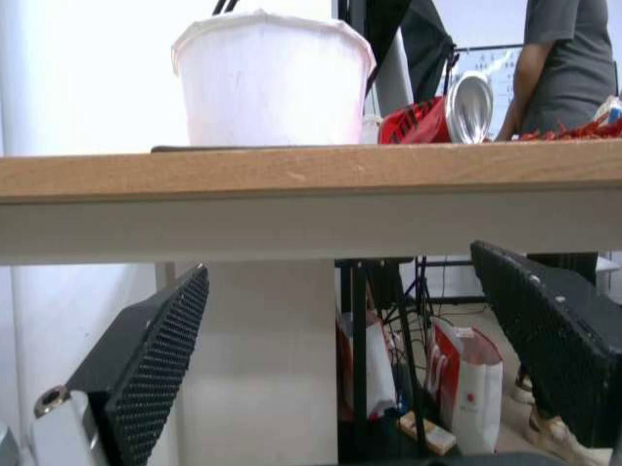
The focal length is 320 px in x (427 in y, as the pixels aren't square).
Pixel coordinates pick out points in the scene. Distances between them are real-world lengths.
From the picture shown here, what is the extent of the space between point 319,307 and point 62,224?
65.5cm

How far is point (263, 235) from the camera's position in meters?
0.304

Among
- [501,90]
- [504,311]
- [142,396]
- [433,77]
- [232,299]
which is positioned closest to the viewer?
[142,396]

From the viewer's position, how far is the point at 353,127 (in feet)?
1.047

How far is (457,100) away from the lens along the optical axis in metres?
0.266

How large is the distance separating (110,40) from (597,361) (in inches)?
42.46

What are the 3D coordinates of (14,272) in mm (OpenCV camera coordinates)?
(-824, 80, 872)

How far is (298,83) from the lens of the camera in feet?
0.888

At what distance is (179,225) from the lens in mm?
304

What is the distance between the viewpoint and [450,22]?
2.610 m

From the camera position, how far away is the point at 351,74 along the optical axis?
0.984ft

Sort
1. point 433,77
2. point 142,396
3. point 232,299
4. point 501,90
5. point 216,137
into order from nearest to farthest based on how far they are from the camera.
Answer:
point 142,396 < point 216,137 < point 232,299 < point 433,77 < point 501,90

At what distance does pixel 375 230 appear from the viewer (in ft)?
0.990

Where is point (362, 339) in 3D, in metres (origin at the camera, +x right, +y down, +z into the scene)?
(0.162, 0.256, 1.007)

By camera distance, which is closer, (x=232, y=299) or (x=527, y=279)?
(x=527, y=279)

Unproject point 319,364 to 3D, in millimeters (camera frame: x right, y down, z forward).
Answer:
(25, 277, 887)

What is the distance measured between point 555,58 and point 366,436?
3.871 ft

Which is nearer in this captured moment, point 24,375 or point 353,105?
point 353,105

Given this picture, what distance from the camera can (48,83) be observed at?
2.829 ft

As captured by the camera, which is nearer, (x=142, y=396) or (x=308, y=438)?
(x=142, y=396)

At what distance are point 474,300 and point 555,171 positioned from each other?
3075 millimetres

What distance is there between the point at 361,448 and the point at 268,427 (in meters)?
0.328

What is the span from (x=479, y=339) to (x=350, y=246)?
3.942 feet
